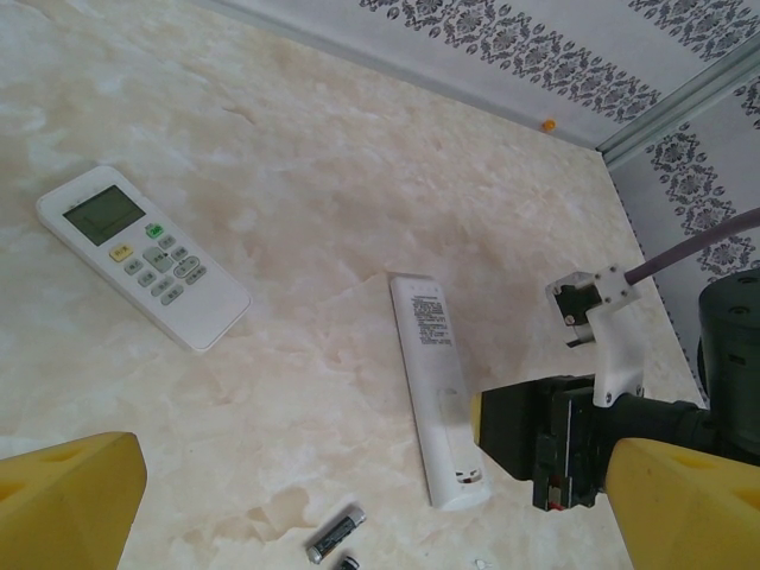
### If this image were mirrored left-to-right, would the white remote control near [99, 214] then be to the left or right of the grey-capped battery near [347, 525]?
right

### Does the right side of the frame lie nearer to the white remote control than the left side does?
no

